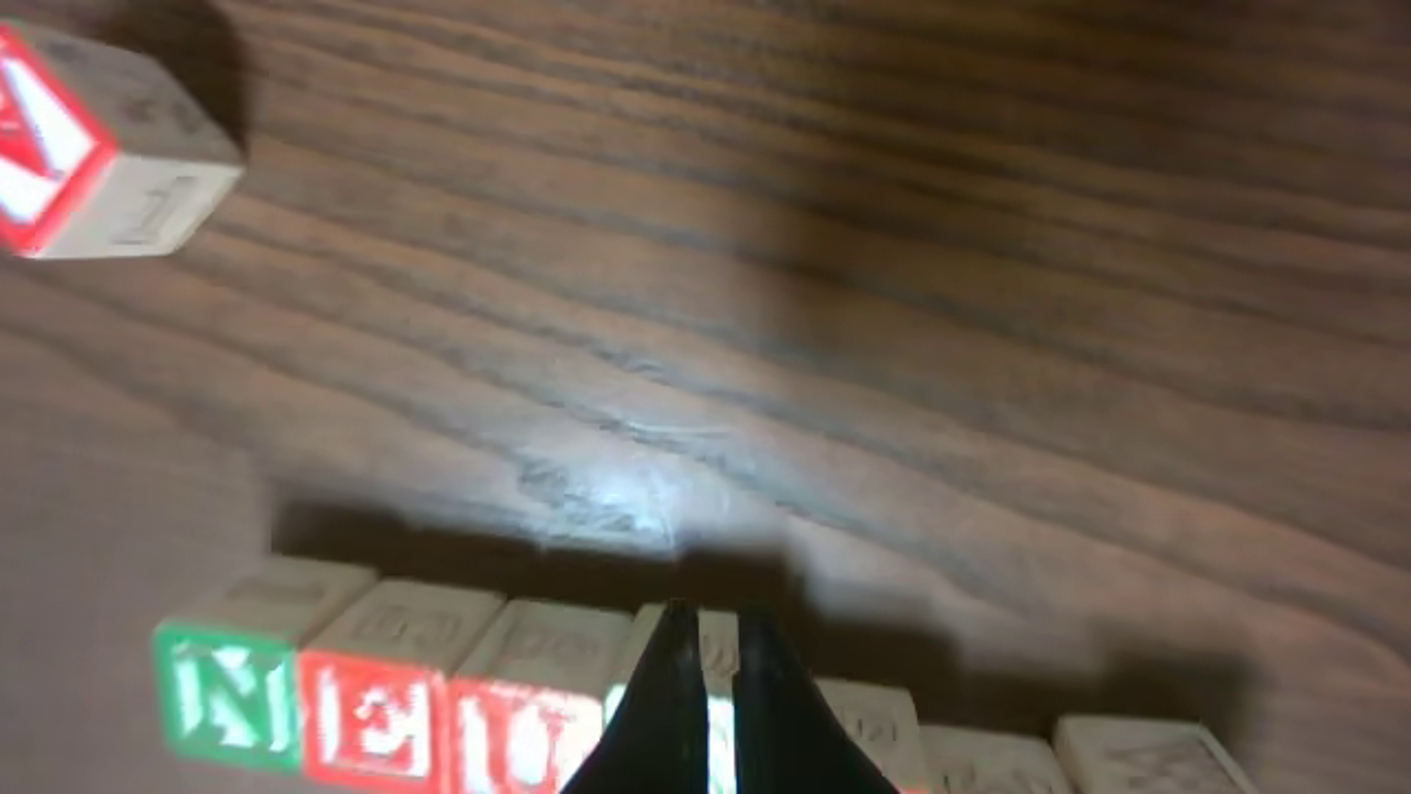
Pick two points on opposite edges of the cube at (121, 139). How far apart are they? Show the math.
True size ≈ 3.8 cm
Opposite edges: (121, 49), (121, 254)
Size in pixels = 254 - 49 = 205 px
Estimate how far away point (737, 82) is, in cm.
13.1
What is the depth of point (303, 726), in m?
0.139
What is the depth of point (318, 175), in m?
0.145
